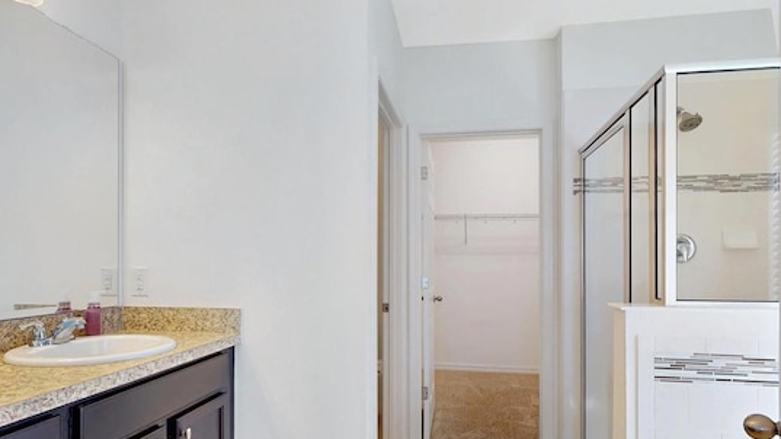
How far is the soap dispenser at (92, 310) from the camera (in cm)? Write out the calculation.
Edges: (93, 291), (93, 336)
True span ≈ 17.4 cm
Span in pixels = 336 − 291 = 45 px
Focal length ≈ 420 px
Depth = focal length × true span ÷ span in pixels = 420 × 17.4 ÷ 45 = 162.4 cm
